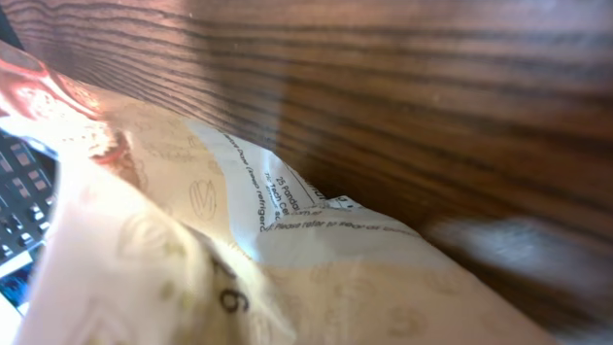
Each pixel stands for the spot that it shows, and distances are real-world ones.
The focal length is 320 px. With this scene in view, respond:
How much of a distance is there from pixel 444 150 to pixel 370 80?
22mm

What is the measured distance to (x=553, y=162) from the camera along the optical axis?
0.054 m

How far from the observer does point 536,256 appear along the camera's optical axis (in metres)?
0.063

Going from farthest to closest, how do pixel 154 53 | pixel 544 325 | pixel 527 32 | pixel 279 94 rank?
pixel 154 53 → pixel 279 94 → pixel 544 325 → pixel 527 32

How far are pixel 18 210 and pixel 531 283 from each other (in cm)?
50.2

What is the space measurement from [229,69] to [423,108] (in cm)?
6.6

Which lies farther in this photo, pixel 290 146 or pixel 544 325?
pixel 290 146

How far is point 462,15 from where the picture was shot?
5.3 centimetres

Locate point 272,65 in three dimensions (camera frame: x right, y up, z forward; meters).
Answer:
(-0.010, 0.030, 0.089)

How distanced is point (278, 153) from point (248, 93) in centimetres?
2.2

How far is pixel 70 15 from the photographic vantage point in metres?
0.185

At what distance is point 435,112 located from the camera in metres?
0.063

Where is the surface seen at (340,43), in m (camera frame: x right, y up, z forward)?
(0.008, 0.029, 0.071)

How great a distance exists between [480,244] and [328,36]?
0.190 feet

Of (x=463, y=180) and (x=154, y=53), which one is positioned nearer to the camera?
(x=463, y=180)

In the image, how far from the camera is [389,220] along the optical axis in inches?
3.29

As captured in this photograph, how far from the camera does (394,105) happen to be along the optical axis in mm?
69

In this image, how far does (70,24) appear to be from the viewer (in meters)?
0.193

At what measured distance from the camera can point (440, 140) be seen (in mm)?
65

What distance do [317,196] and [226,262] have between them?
0.038 m

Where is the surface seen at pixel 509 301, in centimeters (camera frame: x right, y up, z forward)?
(4.6, -2.9, 7.2)

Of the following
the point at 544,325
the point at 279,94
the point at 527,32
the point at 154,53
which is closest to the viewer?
the point at 527,32

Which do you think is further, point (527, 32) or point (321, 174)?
point (321, 174)
